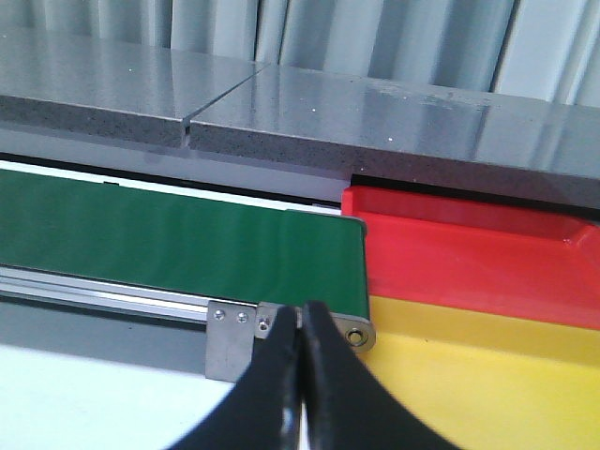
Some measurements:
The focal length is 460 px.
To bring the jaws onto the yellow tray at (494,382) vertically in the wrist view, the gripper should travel 17.8 centimeters down.
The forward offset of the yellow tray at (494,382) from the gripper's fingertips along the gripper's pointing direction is 19.6 centimeters.
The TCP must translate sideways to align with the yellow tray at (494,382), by 14.9 centimeters right.
